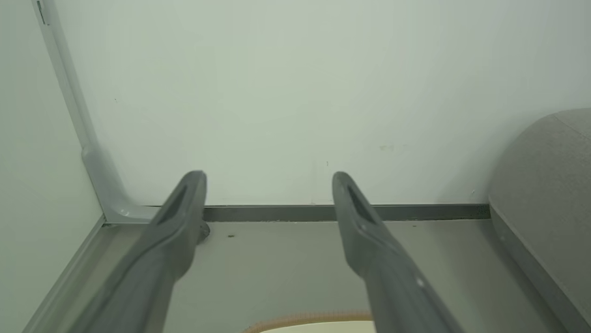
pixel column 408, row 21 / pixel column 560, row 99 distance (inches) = 15.0
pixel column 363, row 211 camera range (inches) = 4.4
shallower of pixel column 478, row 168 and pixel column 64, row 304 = pixel column 64, row 304
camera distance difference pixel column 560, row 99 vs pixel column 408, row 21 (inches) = 4.1
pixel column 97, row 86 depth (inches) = 23.7
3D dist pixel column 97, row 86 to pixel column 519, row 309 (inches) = 37.5
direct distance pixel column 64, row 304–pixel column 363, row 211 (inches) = 27.1
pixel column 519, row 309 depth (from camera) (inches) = 25.5
